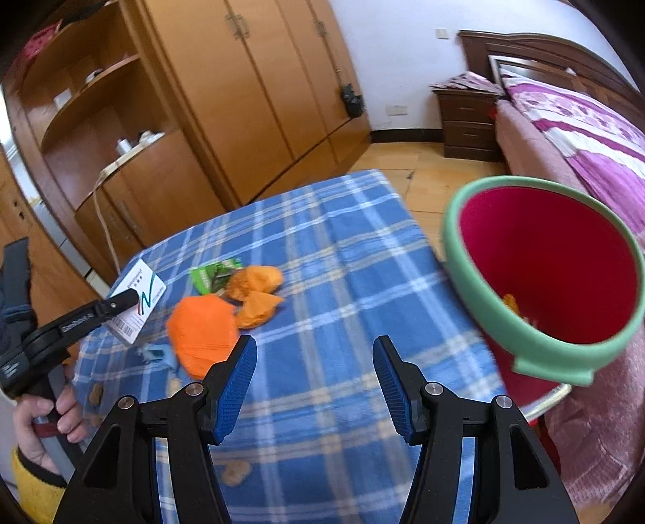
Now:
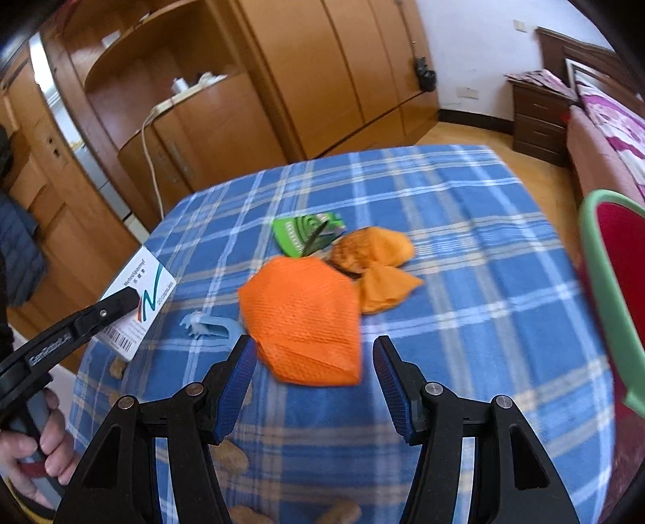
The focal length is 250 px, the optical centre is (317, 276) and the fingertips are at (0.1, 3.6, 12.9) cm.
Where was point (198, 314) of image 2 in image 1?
[147, 344]
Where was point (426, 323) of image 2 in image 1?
[289, 329]
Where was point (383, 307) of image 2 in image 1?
[257, 322]
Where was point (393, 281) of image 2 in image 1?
[263, 302]
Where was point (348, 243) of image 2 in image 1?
[234, 280]
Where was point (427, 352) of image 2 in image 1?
[288, 349]
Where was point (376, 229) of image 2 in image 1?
[251, 267]
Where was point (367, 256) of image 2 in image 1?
[247, 288]
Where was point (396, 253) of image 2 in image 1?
[265, 282]
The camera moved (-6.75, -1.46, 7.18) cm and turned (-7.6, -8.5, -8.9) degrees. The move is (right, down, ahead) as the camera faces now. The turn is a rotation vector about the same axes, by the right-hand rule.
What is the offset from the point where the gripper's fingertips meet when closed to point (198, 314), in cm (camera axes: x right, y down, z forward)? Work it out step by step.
In image 1: (147, 344)
Lens distortion: too large to triangulate
Depth by eye ≈ 19.0 cm
Right of the camera ≈ -9.8 cm
Down from the camera ≈ 3.2 cm
From the fingertips = (right, down, depth) − fingertips = (-9.8, 3.2, 19.0) − (0.1, 3.6, 12.9) = (-9.9, -0.4, 6.1) cm
Is that point where the fingertips would close? no
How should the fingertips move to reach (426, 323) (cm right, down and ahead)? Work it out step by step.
In image 1: (289, 329)
Lens distortion: too large to triangulate
Depth by eye ≈ 14.8 cm
Right of the camera ≈ 7.1 cm
Down from the camera ≈ 3.1 cm
From the fingertips = (right, down, depth) − fingertips = (7.1, 3.1, 14.8) − (0.1, 3.6, 12.9) = (7.0, -0.5, 1.9) cm
Is that point where the fingertips would close? no
